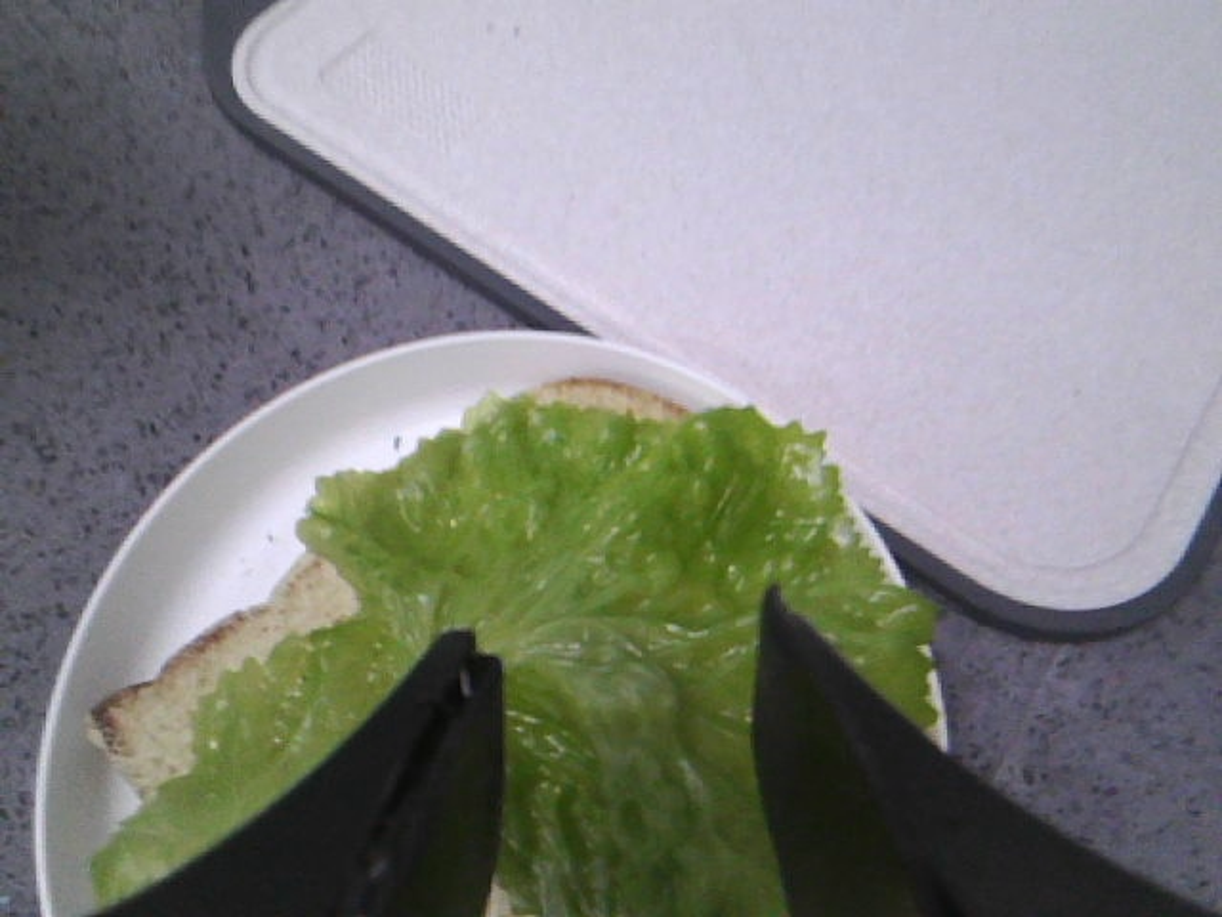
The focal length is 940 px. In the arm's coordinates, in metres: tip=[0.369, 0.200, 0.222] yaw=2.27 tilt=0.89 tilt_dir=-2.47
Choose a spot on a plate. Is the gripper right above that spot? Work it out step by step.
Plate: pixel (210, 549)
Where the gripper would land: (618, 787)
Error right in the image ≈ -0.094 m
Error up in the image ≈ 0.059 m
Image right, in the arm's axes = (cos(yaw), sin(yaw)) = (cos(2.27), sin(2.27)) = (-0.644, 0.765)
Image up, in the arm's axes = (-sin(yaw), cos(yaw)) = (-0.765, -0.644)
Move = error right × image right + error up × image up = -0.094 × (-0.644, 0.765) + 0.059 × (-0.765, -0.644) = (0.015, -0.110) m
Goal = tip + move = (0.369, 0.200) + (0.015, -0.110) = (0.384, 0.090) m
Distance to move = √(0.015² + (-0.110)²) = 0.111 m
Lined up (within 0.02 m)? 0.111 ≥ 0.02, so no
